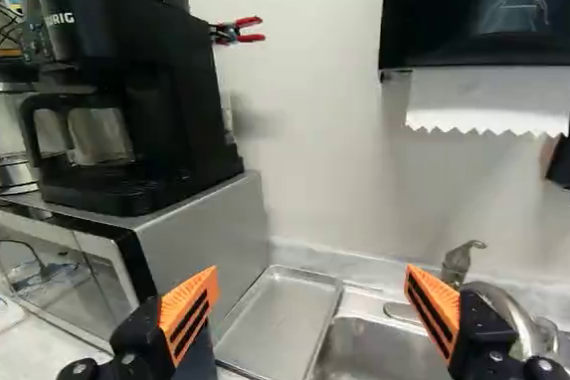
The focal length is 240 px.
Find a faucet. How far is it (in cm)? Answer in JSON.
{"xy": [531, 329], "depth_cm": 30.4}
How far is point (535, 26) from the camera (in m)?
0.235
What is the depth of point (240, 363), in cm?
45.8
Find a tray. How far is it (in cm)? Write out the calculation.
Pixel: (275, 329)
Edges: (236, 305), (323, 340)
Apparent span = √((323 − 236)² + (340 − 305)²) = 94 px
Real span ≈ 22.3 cm
Depth = focal length × real span / apparent span = 240 × 22.3 / 94 = 56.9 cm
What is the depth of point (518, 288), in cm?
53.1
